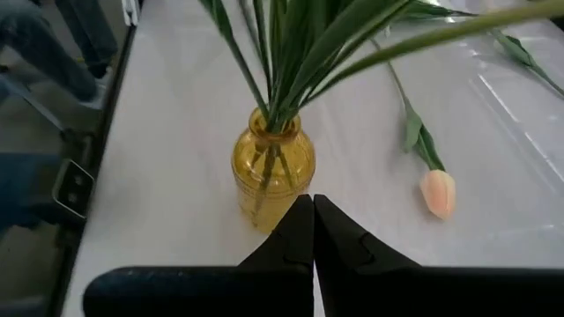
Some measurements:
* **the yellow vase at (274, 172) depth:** 19.6 cm
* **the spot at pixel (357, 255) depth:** 6.2 cm
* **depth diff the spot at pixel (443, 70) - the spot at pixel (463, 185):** 10.8 cm
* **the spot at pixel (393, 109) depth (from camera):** 36.8 cm
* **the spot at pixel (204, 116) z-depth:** 34.6 cm
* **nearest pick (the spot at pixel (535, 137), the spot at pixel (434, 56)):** the spot at pixel (535, 137)
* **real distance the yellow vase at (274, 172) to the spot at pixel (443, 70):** 35.8 cm
